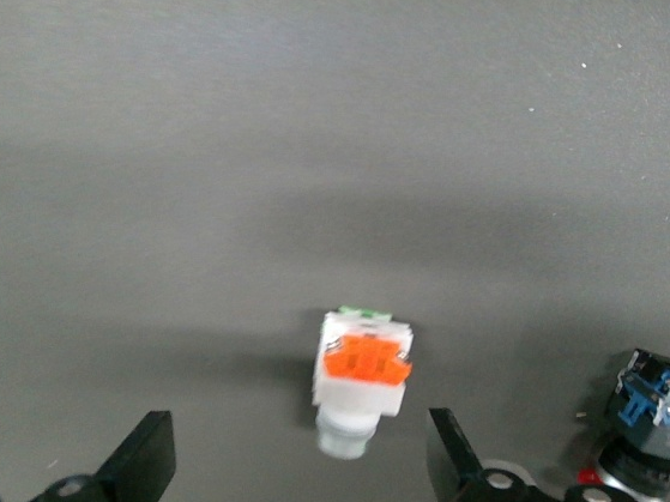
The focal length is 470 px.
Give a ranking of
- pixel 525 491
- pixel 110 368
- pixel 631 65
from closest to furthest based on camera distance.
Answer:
pixel 525 491, pixel 631 65, pixel 110 368

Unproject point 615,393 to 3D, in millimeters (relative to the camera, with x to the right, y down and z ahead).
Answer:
(134, 68, 219)

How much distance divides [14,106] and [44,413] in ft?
0.484

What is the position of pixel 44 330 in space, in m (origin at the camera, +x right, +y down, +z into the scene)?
(-0.137, 0.037, 0.215)

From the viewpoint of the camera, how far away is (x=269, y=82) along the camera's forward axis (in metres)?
0.187

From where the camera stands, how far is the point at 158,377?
0.223 m

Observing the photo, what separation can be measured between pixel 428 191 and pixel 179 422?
6.55 inches

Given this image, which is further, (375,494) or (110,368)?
(375,494)

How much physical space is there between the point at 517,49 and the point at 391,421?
0.583 ft

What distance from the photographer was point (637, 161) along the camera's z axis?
19.8 cm

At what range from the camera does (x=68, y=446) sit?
0.234 metres

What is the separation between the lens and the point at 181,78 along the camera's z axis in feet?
0.608

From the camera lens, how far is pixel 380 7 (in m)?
0.180

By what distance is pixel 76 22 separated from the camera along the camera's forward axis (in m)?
0.179

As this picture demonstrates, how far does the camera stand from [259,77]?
18.6 cm

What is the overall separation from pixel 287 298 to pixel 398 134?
0.285 ft

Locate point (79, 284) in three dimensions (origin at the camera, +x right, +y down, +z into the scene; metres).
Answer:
(-0.116, 0.015, 0.208)

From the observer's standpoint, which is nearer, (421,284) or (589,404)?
(421,284)

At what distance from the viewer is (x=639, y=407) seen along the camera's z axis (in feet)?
0.664

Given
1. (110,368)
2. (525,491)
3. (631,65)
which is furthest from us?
(110,368)

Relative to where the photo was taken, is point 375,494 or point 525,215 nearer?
point 525,215

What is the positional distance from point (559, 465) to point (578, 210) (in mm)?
138

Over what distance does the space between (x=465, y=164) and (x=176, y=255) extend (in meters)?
0.131
